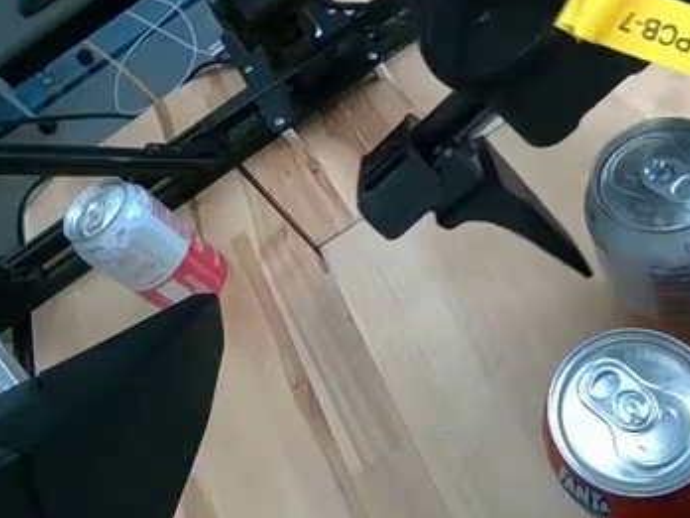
Question: In this gripper-camera shot, is the plain silver-topped can seen at (671, 193) positioned within 8.6 centimeters of the fingertips, measured point to point?
Answer: No.

Question: moving the gripper 20 centimeters forward: do the fingertips end up past the placed can seen at (123, 231)?
Answer: No.

Question: Quick one: left or right to back the gripper off from the placed can seen at (123, 231)?
Answer: right

